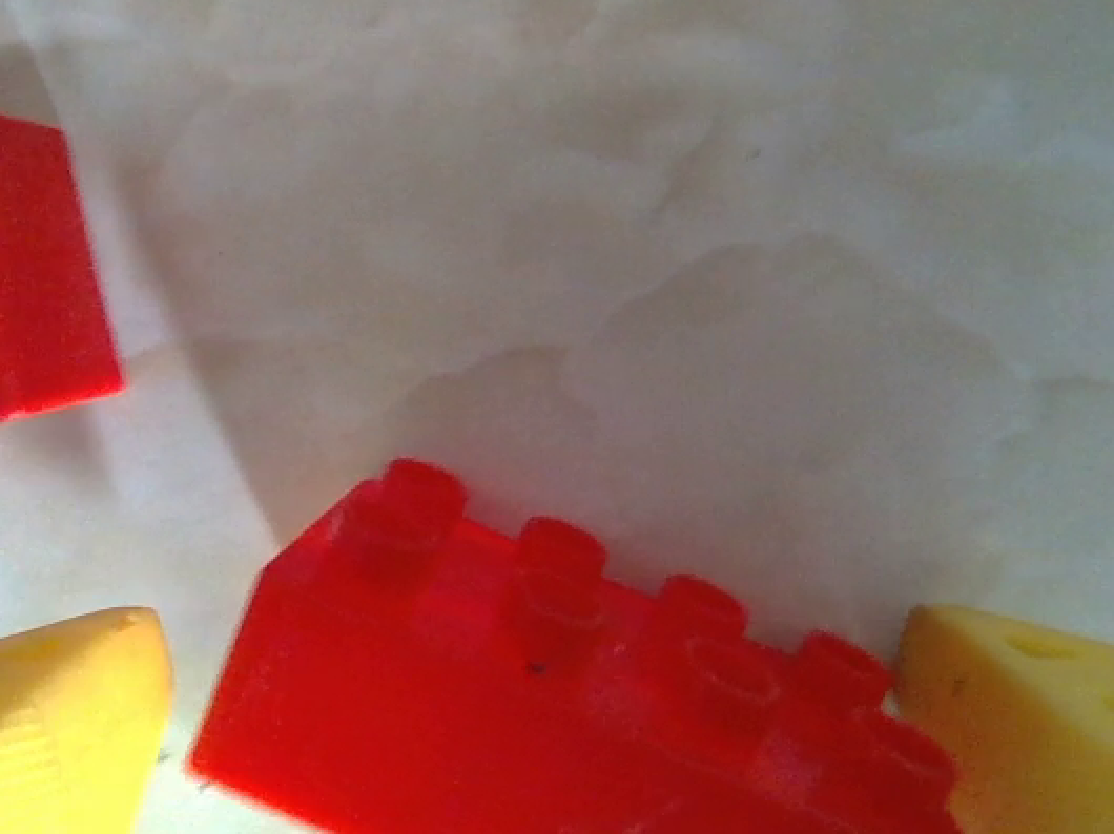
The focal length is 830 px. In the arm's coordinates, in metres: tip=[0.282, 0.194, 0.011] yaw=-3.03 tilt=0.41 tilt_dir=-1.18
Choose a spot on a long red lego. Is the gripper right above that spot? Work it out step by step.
Long red lego: pixel (570, 687)
Spot straight below the gripper: (535, 650)
Gap right in the image ≈ 0.005 m
Gap up in the image ≈ 0.006 m (measured in the arm's xy plane; from this camera angle, the point appears below the landing spot)
Image right, in the arm's axes = (cos(yaw), sin(yaw)) = (cos(-3.03), sin(-3.03)) = (-0.994, -0.111)
Image up, in the arm's axes = (-sin(yaw), cos(yaw)) = (0.111, -0.994)
Move = gap right × image right + gap up × image up = 0.005 × (-0.994, -0.111) + 0.006 × (0.111, -0.994) = (-0.004, -0.007) m
Goal = tip + move = (0.282, 0.194) + (-0.004, -0.007) = (0.278, 0.187) m
Length of the move = √((-0.004)² + (-0.007)²) = 0.008 m
Lined up (within 0.02 m)? 0.008 < 0.02, so yes
